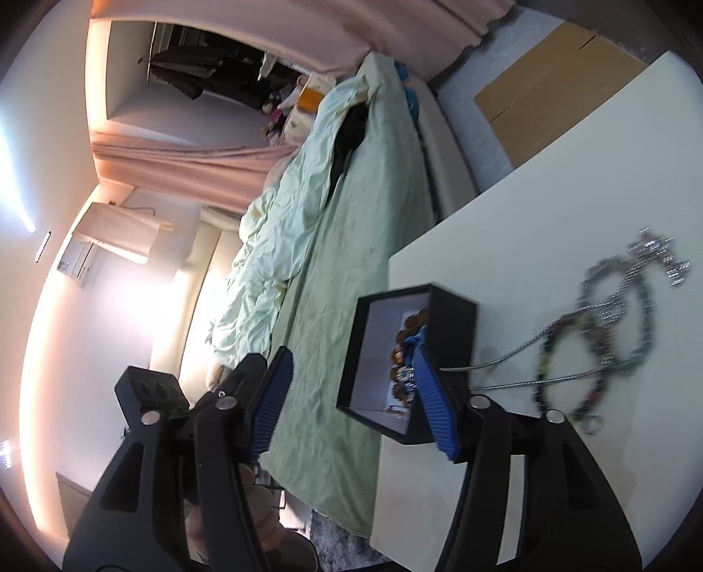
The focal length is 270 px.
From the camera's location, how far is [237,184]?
6.697 ft

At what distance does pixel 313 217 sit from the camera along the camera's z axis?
746 mm

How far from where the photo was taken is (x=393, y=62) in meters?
1.018

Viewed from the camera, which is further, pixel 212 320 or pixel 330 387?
pixel 212 320

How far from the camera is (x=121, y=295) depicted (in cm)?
170.7

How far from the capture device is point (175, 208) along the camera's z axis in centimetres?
221.6

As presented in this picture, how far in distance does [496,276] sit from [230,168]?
7.265 feet

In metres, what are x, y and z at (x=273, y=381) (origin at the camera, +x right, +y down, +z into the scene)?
(-0.029, 0.036, 0.092)

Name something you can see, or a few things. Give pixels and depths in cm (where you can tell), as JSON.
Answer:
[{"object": "table", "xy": [506, 219], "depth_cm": 20.6}, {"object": "box", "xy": [452, 339], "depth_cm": 19.0}, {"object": "chain", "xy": [614, 308]}, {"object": "bead bracelet", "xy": [593, 346]}]

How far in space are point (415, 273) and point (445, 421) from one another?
0.787ft

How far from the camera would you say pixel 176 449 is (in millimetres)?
60

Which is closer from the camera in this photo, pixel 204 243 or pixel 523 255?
pixel 523 255

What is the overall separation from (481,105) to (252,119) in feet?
6.824

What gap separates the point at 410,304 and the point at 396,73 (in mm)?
1183

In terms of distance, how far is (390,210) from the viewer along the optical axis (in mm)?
444

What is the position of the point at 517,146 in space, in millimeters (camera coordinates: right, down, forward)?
(558, -458, 703)

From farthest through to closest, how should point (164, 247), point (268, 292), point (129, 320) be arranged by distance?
point (164, 247) > point (129, 320) > point (268, 292)

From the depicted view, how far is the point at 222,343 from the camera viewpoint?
1.270m
